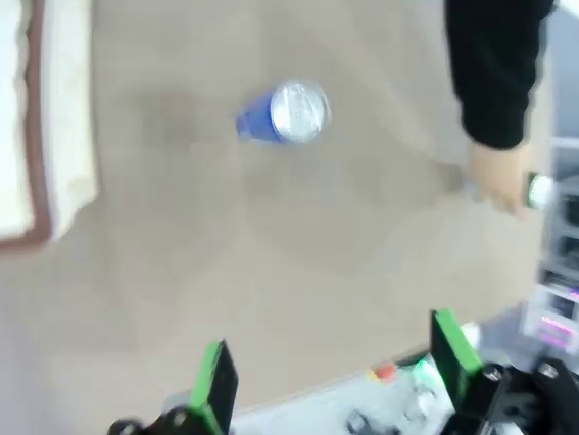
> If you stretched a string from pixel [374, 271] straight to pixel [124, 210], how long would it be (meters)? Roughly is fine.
Roughly 0.35 m in a straight line.
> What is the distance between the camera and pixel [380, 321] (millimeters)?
Maybe 550 mm.
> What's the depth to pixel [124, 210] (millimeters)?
That's 382 mm.
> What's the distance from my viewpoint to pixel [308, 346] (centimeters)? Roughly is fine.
It's roughly 51 cm from the lens.
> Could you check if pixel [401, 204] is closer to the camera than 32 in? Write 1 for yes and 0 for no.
1
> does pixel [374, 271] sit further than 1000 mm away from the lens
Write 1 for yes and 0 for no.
0
